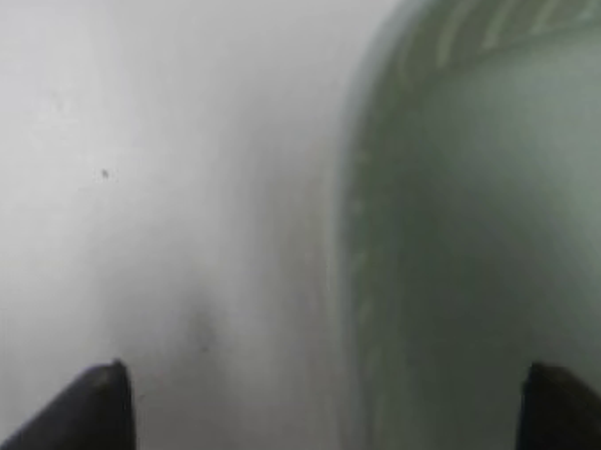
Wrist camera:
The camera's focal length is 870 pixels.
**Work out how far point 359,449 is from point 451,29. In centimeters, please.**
It comes to 9.3 cm.

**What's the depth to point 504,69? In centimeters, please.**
Point 504,69 sits about 18.6 cm away.

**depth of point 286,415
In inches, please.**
The depth is 7.8 in.

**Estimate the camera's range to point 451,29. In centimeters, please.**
18.1 cm or so.

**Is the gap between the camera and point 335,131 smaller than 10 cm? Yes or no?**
no

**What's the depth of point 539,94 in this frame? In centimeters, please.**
18.7 cm from the camera.

